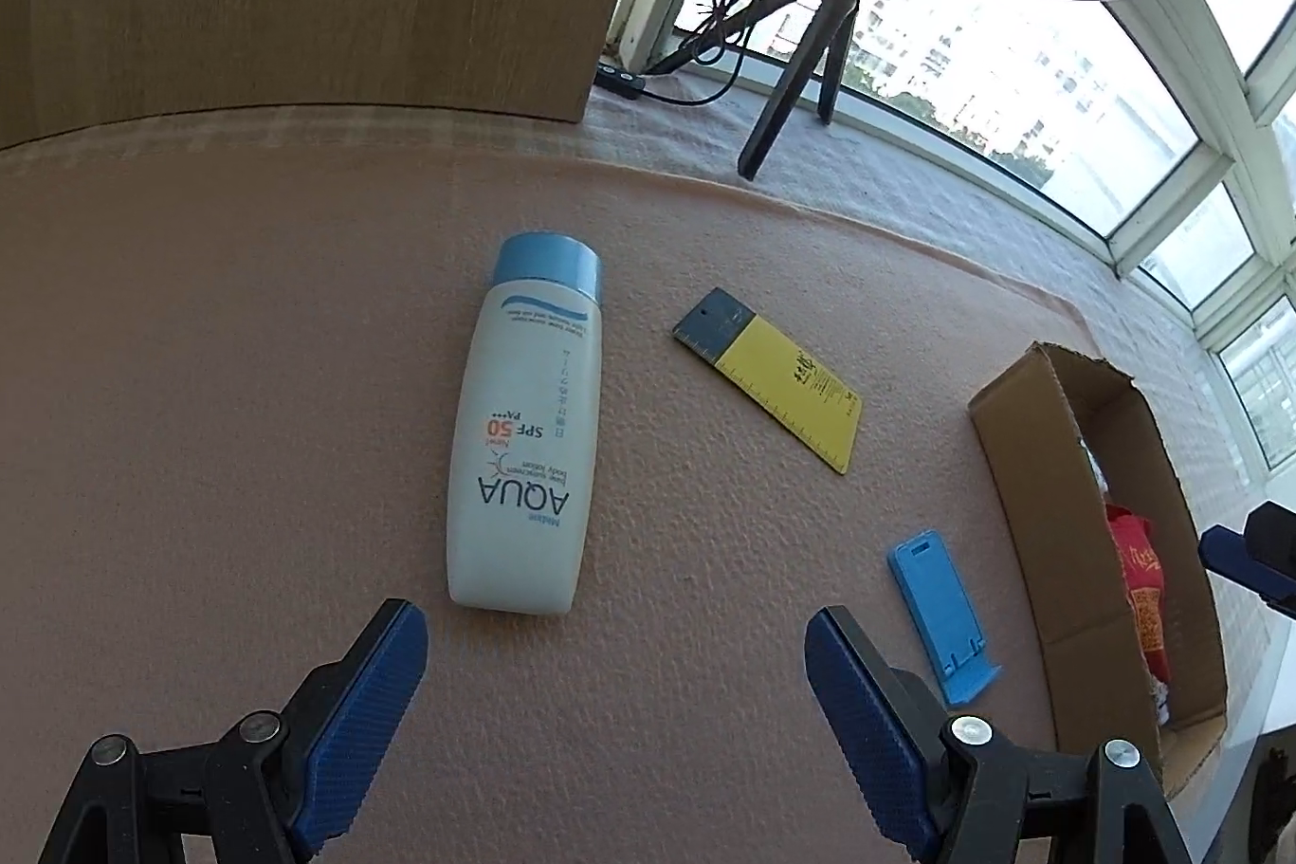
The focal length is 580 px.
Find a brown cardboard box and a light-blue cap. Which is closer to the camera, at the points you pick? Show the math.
Brown cardboard box: at (1052, 394), depth ~ 23.8 cm
Light-blue cap: at (526, 256), depth ~ 21.1 cm
Depths: 21.1 < 23.8
Answer: light-blue cap
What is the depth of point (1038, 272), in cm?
48.9
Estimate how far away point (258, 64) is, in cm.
23.1
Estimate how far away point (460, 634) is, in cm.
16.5
